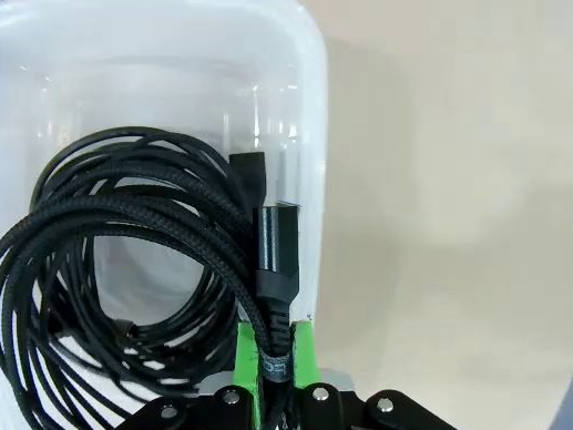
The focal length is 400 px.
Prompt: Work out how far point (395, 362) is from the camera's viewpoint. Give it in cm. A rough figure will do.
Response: about 33 centimeters

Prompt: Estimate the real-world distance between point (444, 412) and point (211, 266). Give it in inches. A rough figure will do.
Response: about 13 inches

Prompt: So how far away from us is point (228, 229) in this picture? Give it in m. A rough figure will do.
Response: about 0.15 meters

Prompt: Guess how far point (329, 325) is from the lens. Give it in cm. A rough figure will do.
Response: about 31 centimeters

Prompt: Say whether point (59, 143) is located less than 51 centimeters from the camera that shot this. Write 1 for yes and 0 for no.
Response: 1

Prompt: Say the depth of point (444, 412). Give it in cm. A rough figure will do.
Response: about 35 centimeters

